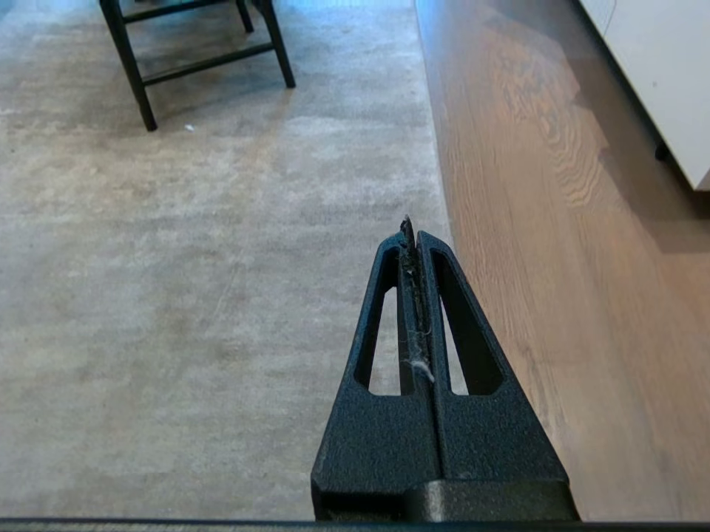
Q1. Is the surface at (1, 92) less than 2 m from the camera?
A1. Yes

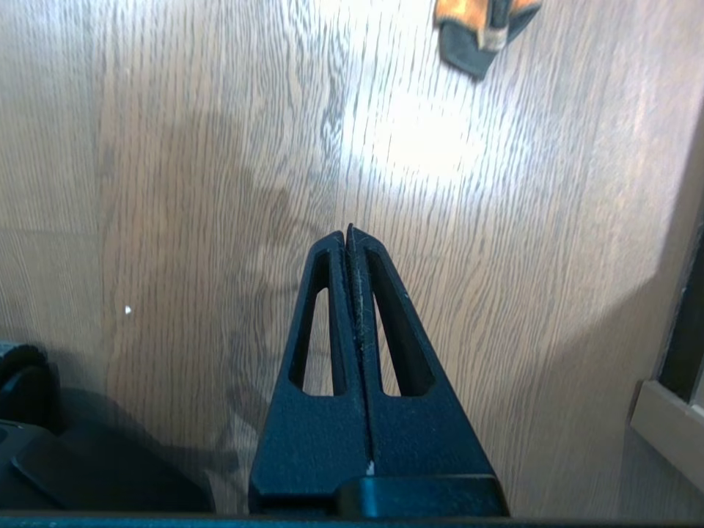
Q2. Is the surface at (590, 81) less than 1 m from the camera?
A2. Yes

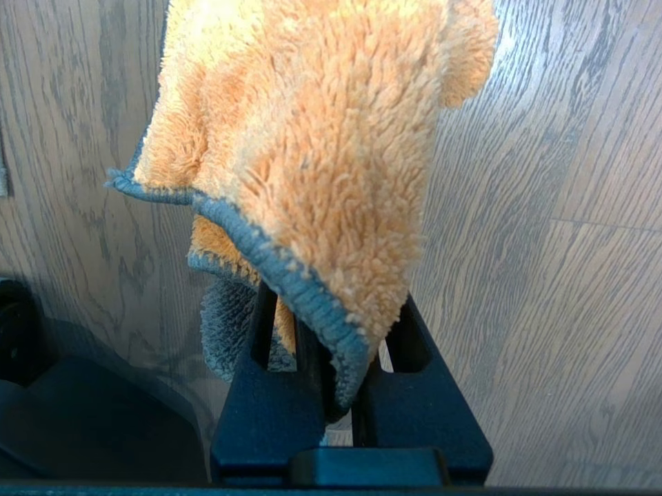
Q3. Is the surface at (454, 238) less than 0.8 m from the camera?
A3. Yes

